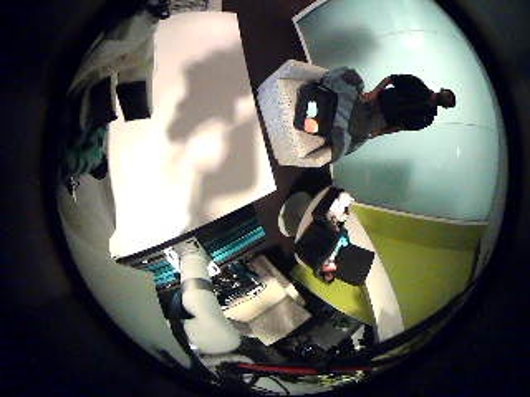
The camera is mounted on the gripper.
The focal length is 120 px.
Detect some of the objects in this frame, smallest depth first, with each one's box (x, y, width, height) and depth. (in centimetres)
- black bag: [335, 245, 39, 41]; 68.1 cm
- black bag: [295, 220, 46, 51]; 81.8 cm
- orange round object: [303, 117, 15, 17]; 84.3 cm
- white round stool: [278, 192, 33, 45]; 155.6 cm

